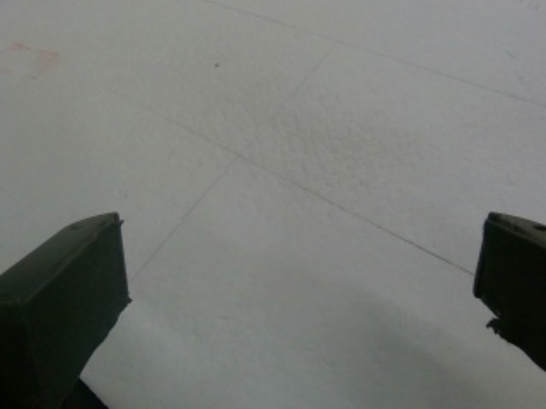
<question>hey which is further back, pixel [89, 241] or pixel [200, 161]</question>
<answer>pixel [200, 161]</answer>
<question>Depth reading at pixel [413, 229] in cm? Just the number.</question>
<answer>15.1</answer>
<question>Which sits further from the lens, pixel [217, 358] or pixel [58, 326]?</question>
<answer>pixel [217, 358]</answer>
